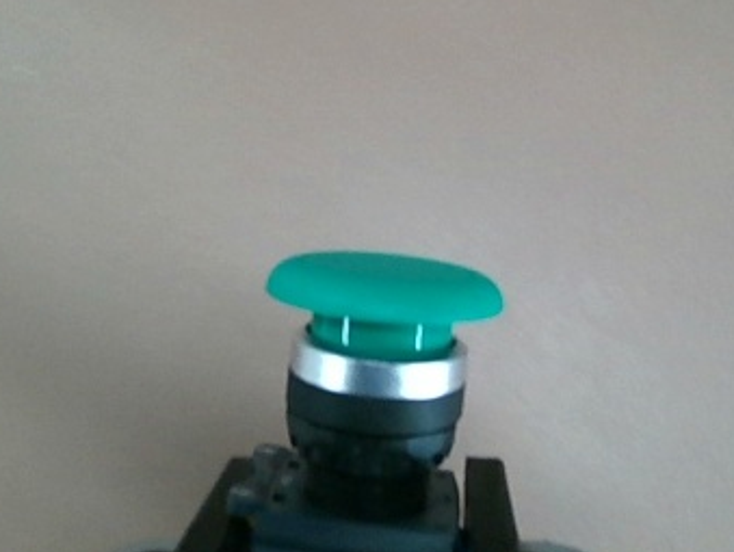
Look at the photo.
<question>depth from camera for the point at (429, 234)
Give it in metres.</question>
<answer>approximately 0.324 m</answer>
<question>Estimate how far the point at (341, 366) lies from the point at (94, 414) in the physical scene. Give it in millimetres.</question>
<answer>approximately 219 mm</answer>
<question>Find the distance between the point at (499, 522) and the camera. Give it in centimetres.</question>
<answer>approximately 13.6 cm</answer>
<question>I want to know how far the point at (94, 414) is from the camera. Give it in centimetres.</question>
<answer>approximately 32.3 cm</answer>
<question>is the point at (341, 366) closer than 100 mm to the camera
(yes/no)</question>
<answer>no</answer>
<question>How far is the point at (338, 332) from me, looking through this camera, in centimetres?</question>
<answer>approximately 13.4 cm</answer>
